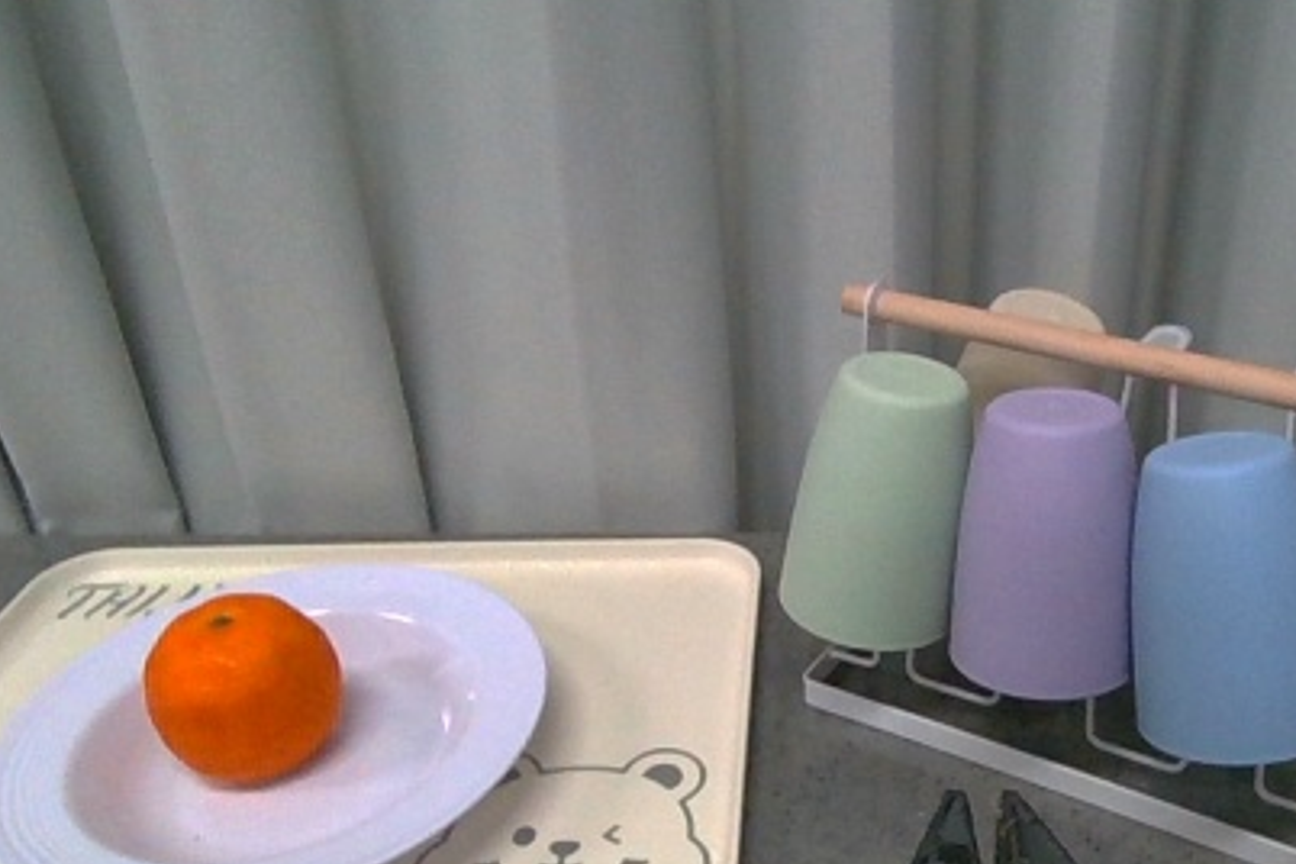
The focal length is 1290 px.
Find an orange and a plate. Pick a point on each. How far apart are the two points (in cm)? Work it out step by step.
Orange: pixel (243, 672), depth ≈ 51.5 cm
Plate: pixel (91, 817), depth ≈ 51.1 cm
Difference in the image plane ≈ 8.3 cm
Depth difference = 51.5 − 51.1 = 0.4 cm
Straight-line distance = √(difference in the image plane² + depth difference²) = √(8.3² + 0.4²) = 8.3 cm
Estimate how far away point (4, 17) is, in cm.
58.8
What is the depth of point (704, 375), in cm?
69.8
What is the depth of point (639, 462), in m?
0.709
